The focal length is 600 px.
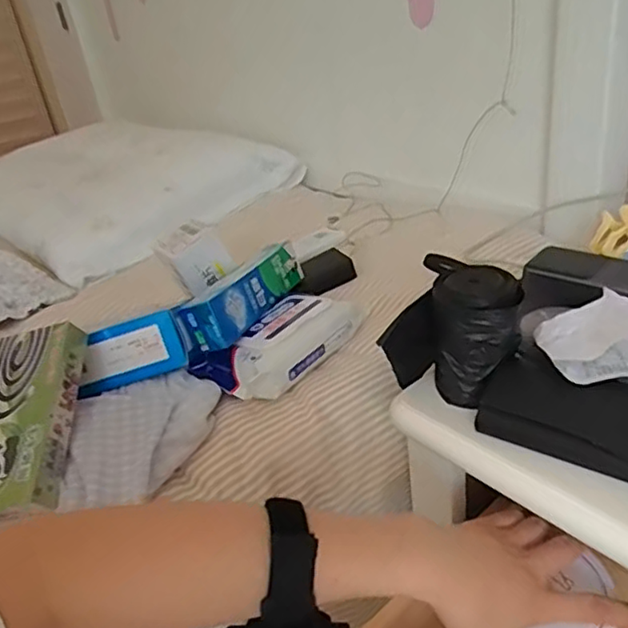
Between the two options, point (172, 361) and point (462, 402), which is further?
point (172, 361)

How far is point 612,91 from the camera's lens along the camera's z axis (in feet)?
1.90

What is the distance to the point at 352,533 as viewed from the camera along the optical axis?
317mm

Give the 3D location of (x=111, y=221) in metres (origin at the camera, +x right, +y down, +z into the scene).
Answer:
(-0.295, -0.135, 0.896)

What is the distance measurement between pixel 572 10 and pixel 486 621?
0.54 m

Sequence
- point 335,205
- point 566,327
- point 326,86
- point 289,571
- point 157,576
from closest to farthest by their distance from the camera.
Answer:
point 157,576 → point 289,571 → point 566,327 → point 335,205 → point 326,86

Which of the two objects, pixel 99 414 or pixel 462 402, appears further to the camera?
pixel 99 414

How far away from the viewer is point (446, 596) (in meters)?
0.32

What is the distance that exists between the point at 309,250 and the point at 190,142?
422 mm

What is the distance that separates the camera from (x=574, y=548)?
0.39 meters

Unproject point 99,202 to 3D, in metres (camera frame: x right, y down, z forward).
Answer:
(-0.308, -0.160, 0.883)

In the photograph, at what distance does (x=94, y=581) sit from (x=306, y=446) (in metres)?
0.25

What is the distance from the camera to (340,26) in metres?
0.92

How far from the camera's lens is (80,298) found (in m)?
0.79

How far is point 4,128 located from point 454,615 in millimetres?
2344

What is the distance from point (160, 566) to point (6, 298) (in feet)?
1.99

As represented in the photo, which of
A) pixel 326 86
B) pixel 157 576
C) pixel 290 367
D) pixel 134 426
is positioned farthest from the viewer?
pixel 326 86

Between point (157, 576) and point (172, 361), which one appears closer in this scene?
point (157, 576)

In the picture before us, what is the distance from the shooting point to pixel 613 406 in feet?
1.53

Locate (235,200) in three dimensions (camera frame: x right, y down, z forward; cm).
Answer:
(-12.7, -18.3, 98.8)

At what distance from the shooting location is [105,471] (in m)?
0.44

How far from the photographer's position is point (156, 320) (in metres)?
0.52

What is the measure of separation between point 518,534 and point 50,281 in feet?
2.18
